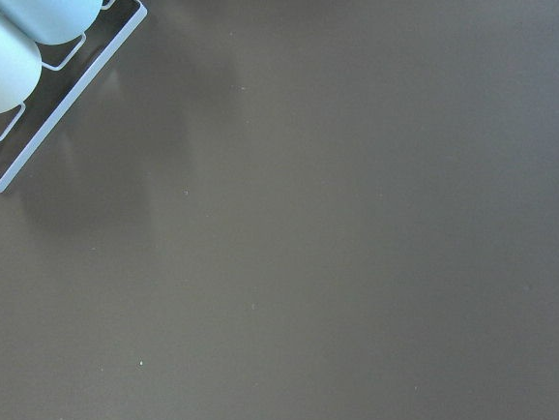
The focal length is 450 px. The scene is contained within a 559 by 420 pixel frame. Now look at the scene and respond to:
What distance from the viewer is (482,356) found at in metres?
0.408

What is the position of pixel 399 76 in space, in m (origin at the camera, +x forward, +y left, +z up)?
(0.415, -0.112, 0.123)

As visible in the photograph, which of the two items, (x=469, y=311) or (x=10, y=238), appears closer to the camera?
(x=469, y=311)

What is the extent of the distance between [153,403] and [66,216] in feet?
0.641

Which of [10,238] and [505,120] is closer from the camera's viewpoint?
[505,120]

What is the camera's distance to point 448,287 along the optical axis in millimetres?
411

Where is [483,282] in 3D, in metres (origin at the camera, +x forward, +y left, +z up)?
(0.409, -0.187, -0.066)

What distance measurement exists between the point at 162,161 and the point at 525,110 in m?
0.340

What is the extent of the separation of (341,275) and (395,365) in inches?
3.79

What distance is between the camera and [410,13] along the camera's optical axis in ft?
1.362

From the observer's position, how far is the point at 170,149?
428mm

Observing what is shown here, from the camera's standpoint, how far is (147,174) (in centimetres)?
42.9

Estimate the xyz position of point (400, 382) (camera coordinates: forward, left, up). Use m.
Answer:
(0.412, -0.112, -0.160)

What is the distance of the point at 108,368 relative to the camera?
430 millimetres

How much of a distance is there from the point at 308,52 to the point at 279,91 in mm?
45

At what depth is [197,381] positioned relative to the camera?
1.393 ft

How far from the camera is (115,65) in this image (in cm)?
43.2

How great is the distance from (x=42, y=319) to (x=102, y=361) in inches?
2.80

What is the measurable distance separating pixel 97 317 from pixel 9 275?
0.095 m

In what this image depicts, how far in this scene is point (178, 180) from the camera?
42.7 cm
